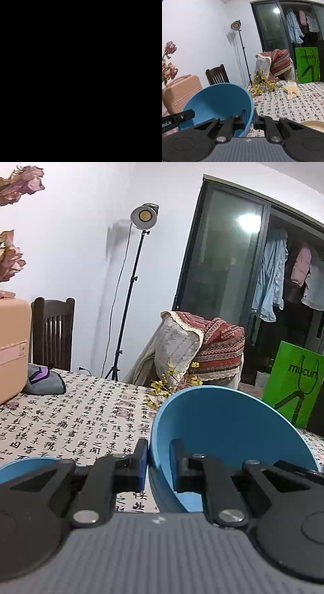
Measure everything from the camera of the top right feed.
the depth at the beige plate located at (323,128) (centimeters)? Its depth is about 17.6 centimeters.
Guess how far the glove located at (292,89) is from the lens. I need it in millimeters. Approximately 522 millimeters.
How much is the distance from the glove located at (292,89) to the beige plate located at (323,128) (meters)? Around 0.362 meters, point to point.
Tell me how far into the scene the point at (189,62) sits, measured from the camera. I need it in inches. 30.9 inches, roughly.
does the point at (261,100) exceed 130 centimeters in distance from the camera No
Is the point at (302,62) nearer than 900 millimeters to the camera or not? Yes
